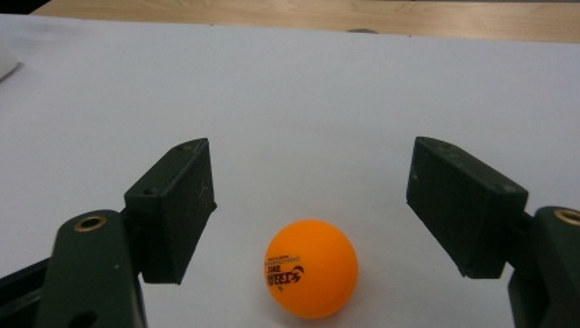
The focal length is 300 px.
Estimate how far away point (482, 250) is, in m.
0.07
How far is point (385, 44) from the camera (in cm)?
25.1
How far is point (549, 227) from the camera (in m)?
0.06
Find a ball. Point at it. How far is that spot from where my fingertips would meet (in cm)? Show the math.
Where the fingertips would meet: pixel (313, 181), depth: about 11.2 cm
Ball: pixel (311, 263), depth: about 11.1 cm
Ahead = object depth - fingertip depth = 11.1 - 11.2 = -0.1 cm
Right of the fingertips: about -0.1 cm
Down from the fingertips: about 3.1 cm
Total distance = sqrt(ahead^2 + right^2 + down^2) = sqrt((-0.1)^2 + (-0.1)^2 + 3.1^2) = 3.1 cm
